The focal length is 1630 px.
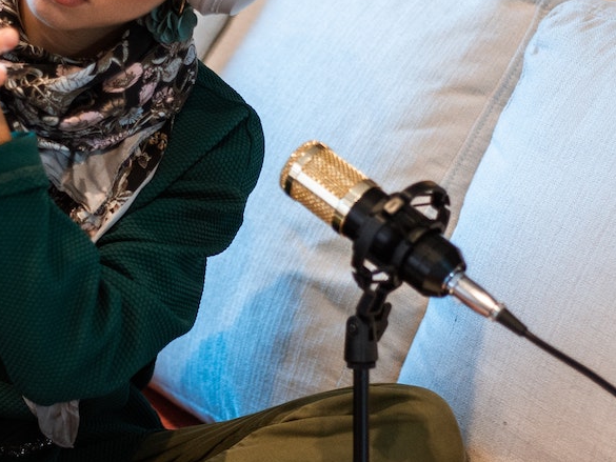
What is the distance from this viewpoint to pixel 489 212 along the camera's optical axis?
1.48 m

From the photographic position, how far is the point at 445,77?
1.57 meters

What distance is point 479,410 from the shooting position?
4.78 feet

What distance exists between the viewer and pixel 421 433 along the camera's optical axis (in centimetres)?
142

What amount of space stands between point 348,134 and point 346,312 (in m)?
0.17

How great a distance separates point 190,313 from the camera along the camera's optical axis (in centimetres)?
135

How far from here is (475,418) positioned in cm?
146

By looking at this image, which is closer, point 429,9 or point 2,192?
point 2,192

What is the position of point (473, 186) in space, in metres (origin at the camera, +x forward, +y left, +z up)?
(1.53, -0.15, 0.04)

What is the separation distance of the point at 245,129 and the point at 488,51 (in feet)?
0.98

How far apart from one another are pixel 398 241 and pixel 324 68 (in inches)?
18.4

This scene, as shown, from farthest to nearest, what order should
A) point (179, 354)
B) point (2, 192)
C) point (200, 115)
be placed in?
point (179, 354)
point (200, 115)
point (2, 192)

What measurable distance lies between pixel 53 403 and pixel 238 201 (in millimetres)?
235

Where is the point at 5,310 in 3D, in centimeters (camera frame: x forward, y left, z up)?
(118, 22, -6)

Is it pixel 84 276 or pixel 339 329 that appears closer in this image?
pixel 84 276

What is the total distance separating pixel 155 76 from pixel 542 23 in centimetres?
46

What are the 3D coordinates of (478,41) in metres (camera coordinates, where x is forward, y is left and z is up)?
(1.58, -0.16, 0.18)

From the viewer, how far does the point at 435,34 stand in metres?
1.60

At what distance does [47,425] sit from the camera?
132 centimetres

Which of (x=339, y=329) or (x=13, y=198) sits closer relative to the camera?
(x=13, y=198)

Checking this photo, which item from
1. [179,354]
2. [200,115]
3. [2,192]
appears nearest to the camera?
[2,192]

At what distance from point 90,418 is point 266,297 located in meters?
0.23

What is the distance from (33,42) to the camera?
130cm
